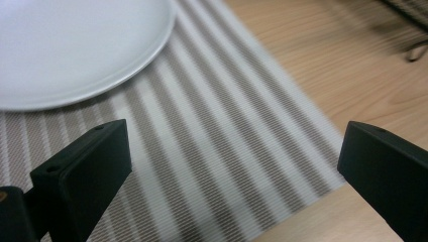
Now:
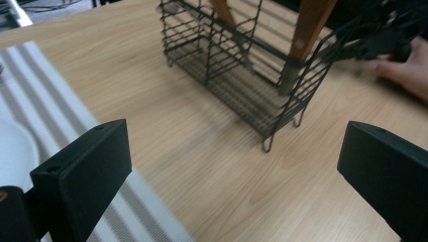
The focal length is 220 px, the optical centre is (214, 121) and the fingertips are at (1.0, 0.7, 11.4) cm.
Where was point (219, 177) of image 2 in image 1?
[353, 72]
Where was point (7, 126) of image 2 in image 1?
out of view
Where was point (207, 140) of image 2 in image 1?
[339, 37]
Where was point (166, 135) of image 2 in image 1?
[292, 23]
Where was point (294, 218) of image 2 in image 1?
out of view
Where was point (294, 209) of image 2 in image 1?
out of view
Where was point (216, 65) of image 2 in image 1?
out of view
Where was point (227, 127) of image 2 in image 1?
[362, 30]
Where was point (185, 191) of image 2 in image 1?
[316, 74]
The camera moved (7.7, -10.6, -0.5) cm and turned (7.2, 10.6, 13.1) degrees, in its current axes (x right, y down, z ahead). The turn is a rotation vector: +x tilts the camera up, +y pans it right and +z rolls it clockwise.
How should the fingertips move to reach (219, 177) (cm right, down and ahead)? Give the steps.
Same point in image 1: (353, 72)
Lens distortion: small
Corrected for the turn = (353, 72) rotated by (-7.2, -10.6, -13.1) degrees = (289, 81)
Parallax in y = 81 - 177 = -96 px
Pixels from centre = 81 - 121 = -40 px
Depth = (focal length · move down - pixels from centre · move ahead) / parallax = (220 · (-10.6) - (-40) · (-0.5)) / (-96) = (-2332 - 20) / (-96) = -2352 / (-96) = 24.5 cm
Right of the camera = (x - centre x) · depth / focal length = (219 - 214) · 24.5 / 220 = 0.6 cm
Down from the camera = (y - centre y) · depth / focal length = (177 - 121) · 24.5 / 220 = 6.2 cm
Offset = (right, down, depth) - fingertips = (0.6, 6.2, 24.5) - (1.0, 0.7, 11.4) = (-0.4, 5.5, 13.1) cm
Would closing now pinch that exact spot? no
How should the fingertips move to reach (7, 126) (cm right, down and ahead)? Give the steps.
Same point in image 1: out of view, so can't triangulate
Depth ≈ 23.9 cm
Right of the camera ≈ -22.7 cm
Down from the camera ≈ 0.6 cm
Offset = (right, down, depth) - fingertips = (-22.7, 0.6, 23.9) - (1.0, 0.7, 11.4) = (-23.7, -0.1, 12.5) cm
Would closing now pinch that exact spot? no
